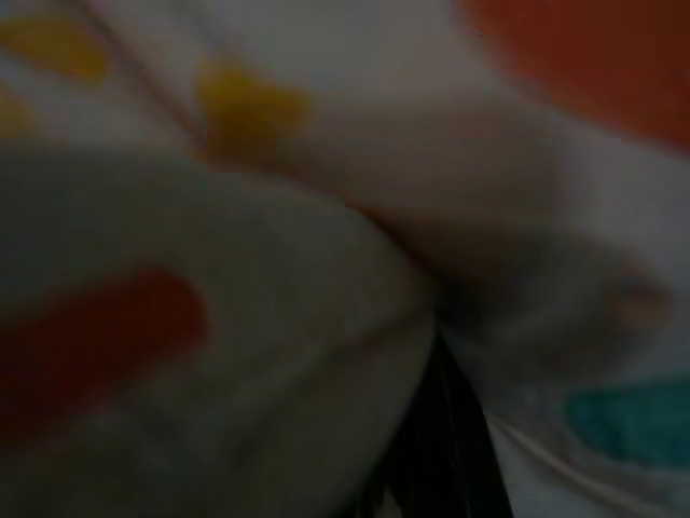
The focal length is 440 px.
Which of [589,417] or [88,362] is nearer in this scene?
[589,417]

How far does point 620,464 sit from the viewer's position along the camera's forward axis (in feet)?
0.235

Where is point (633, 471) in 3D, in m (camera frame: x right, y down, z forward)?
(0.046, 0.035, 0.071)

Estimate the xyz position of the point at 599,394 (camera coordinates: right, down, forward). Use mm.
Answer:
(40, 22, 70)

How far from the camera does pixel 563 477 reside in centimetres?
8.0

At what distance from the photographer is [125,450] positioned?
9.7cm

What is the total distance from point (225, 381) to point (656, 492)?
7.8cm

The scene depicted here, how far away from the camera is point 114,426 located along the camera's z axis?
3.91 inches

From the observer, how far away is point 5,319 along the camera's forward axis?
4.10 inches

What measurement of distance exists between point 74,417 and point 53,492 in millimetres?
19

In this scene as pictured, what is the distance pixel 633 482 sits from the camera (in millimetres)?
72

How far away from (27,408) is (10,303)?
27 millimetres

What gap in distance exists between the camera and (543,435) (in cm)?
7.7

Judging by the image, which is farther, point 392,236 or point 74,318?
point 74,318

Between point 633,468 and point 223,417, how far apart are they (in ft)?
0.238

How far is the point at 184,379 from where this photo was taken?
93 millimetres

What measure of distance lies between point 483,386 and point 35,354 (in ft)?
0.336

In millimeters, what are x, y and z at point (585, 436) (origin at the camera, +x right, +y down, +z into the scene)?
(39, 30, 72)

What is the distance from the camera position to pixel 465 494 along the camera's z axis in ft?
0.203
